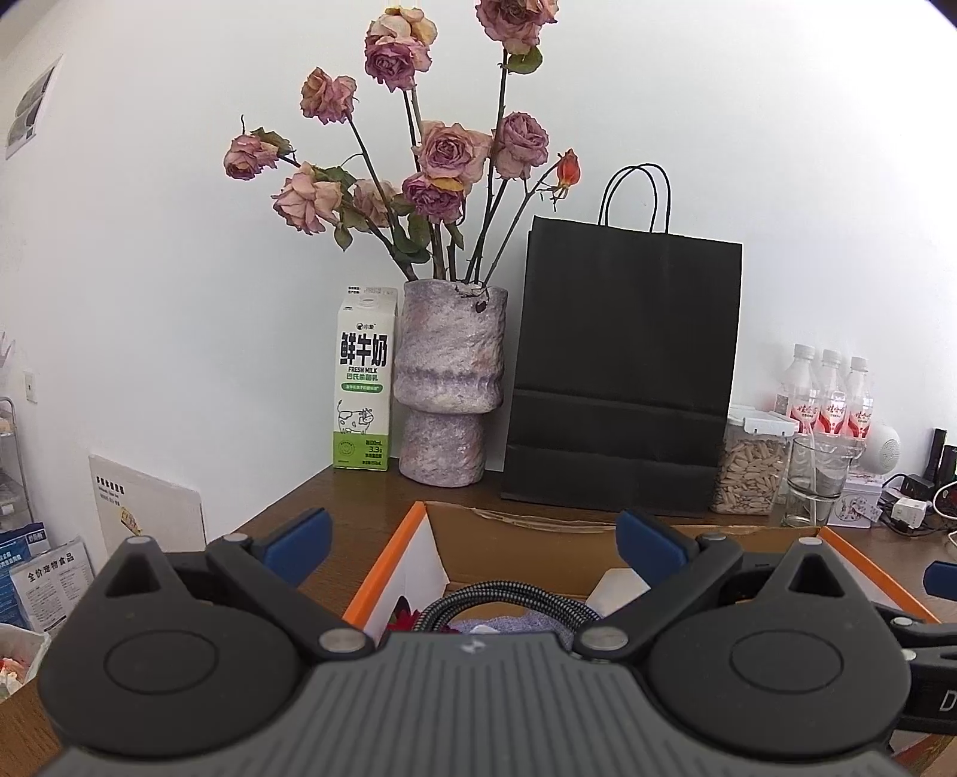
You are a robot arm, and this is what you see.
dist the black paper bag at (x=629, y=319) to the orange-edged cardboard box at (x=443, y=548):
32 cm
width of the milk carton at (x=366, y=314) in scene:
7 cm
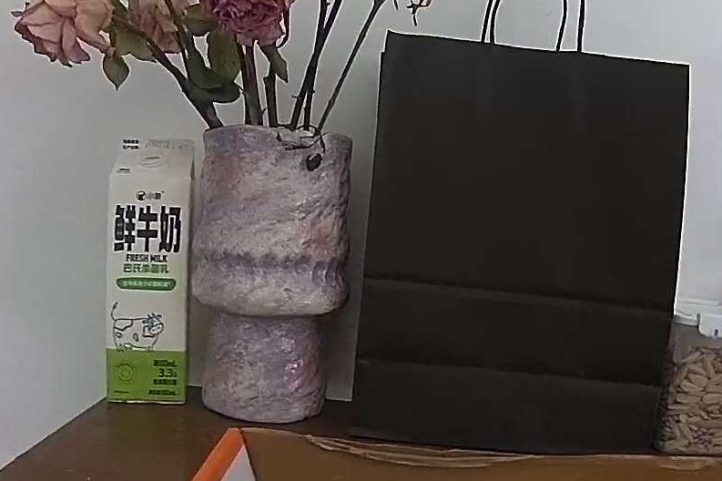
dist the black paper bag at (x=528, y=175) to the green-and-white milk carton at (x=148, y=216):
32 cm
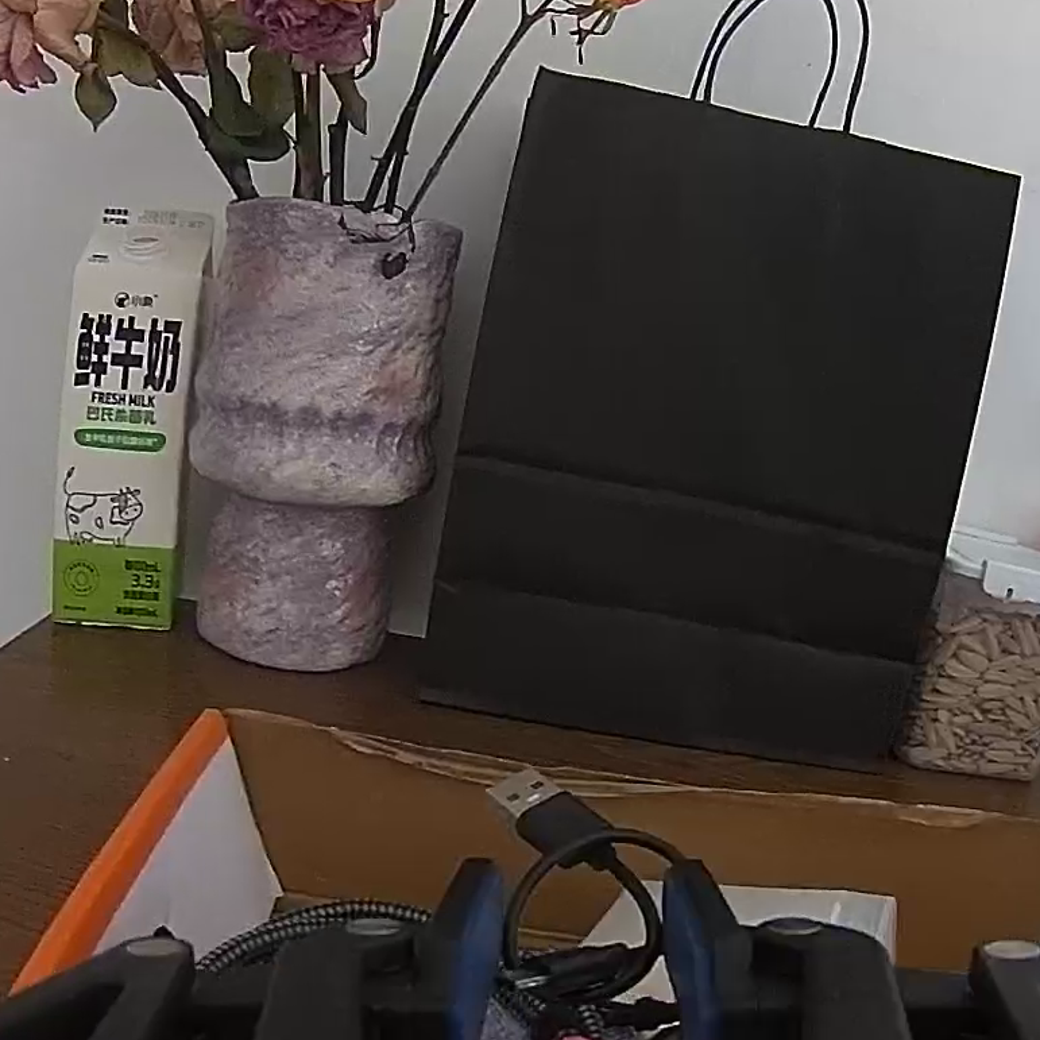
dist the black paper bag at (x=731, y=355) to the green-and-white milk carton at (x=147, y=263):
31 cm
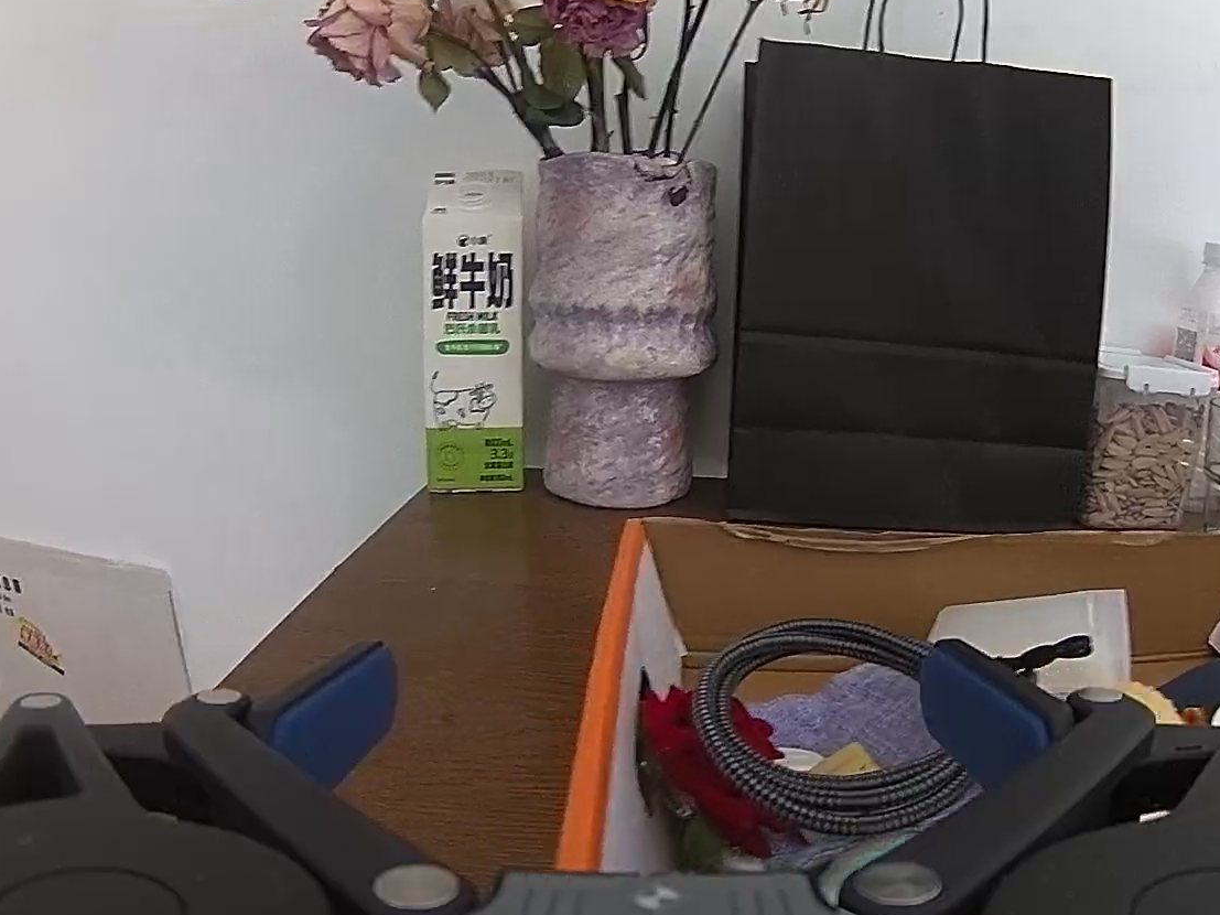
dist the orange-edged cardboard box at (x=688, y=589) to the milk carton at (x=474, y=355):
29 cm
